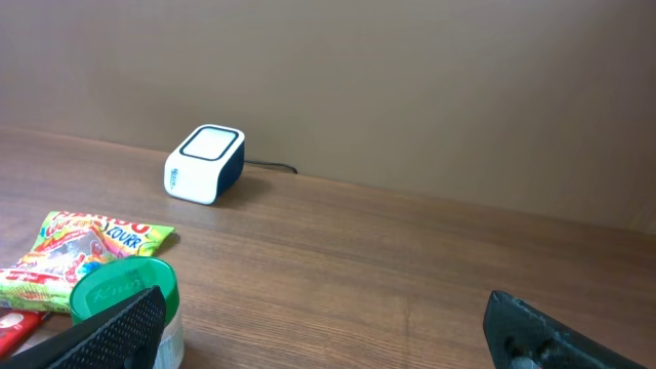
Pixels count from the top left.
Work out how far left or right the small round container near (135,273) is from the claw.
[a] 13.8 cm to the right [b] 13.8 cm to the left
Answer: b
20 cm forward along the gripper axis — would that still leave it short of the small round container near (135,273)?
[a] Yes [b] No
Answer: b
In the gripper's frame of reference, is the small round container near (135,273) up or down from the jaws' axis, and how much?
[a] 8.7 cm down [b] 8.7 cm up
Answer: a
